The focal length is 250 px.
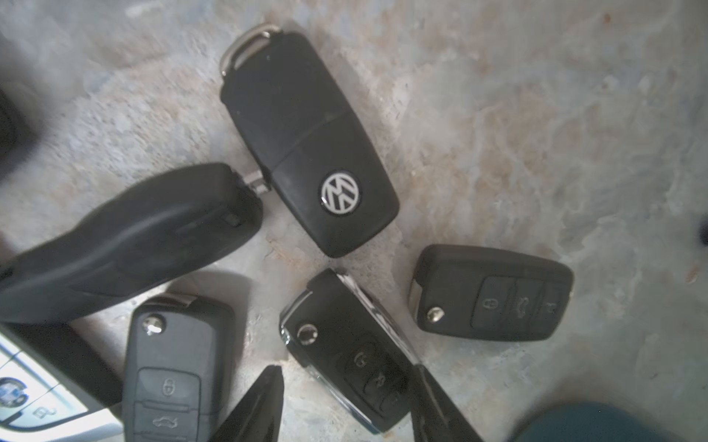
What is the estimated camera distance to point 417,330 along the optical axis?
114 millimetres

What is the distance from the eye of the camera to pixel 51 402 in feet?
0.289

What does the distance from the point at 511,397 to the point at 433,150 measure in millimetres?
124

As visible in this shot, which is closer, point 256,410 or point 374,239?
point 256,410

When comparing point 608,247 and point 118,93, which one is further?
point 608,247

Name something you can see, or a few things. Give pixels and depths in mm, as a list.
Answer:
- dark teal plastic tray [597, 424]: 115 mm

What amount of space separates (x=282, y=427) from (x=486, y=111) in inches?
6.25

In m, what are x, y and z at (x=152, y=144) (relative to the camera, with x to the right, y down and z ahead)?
(-0.069, -0.030, 0.090)

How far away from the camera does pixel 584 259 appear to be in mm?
119

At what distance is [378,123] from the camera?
0.319 ft

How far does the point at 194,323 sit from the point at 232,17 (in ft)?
0.326

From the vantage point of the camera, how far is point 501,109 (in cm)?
10.2

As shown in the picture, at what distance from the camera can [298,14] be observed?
0.286 ft

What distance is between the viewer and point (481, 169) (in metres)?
0.106

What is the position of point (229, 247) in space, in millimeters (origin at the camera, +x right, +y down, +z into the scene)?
(-38, 4, 84)

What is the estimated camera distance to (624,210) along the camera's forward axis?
11.7cm

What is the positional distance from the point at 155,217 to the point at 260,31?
0.197ft

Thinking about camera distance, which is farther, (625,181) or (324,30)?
(625,181)
